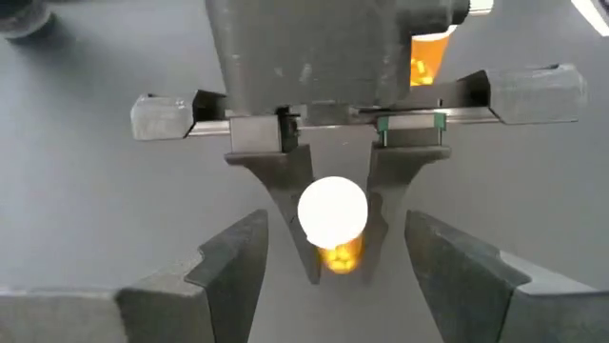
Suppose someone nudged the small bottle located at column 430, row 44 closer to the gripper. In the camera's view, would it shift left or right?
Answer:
Left
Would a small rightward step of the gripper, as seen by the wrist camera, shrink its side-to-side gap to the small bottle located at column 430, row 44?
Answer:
Yes
